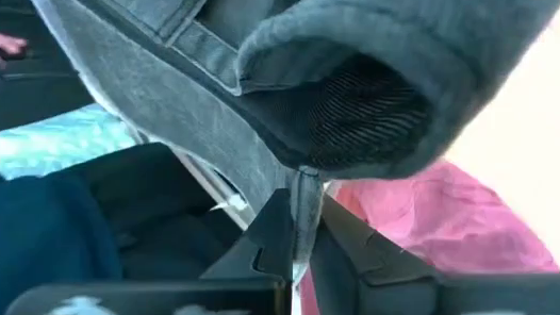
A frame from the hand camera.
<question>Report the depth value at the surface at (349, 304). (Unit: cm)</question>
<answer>6.5 cm</answer>
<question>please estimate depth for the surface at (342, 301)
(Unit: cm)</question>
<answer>7.0 cm</answer>
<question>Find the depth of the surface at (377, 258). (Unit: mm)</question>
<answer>65 mm</answer>
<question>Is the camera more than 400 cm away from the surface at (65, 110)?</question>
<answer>no</answer>
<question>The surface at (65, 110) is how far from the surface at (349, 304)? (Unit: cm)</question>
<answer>273.3 cm</answer>
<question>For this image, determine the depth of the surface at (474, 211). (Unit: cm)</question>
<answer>22.6 cm</answer>
